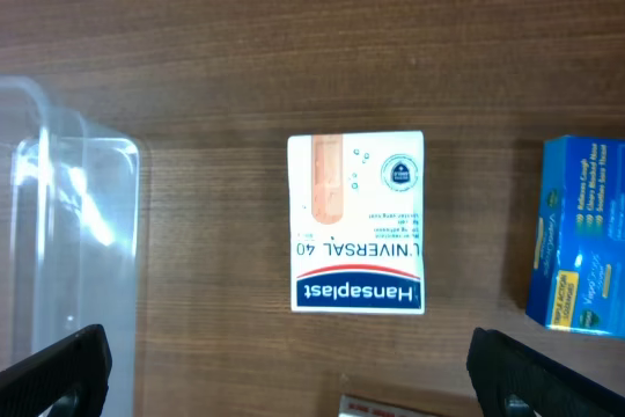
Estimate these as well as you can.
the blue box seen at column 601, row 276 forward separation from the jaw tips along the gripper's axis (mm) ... 110
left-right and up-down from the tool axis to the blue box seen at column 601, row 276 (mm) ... 176 right, then 56 down
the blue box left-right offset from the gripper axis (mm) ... 176 right
